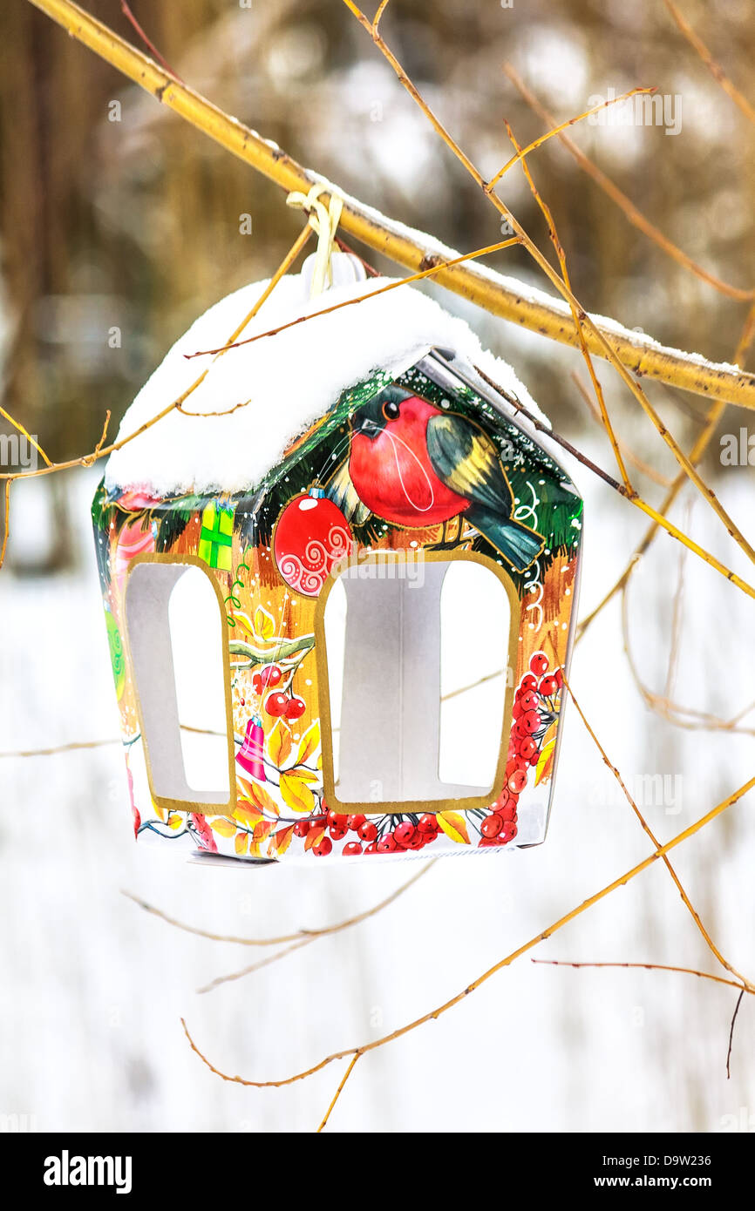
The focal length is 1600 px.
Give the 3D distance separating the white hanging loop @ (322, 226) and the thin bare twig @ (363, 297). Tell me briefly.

0.078 m

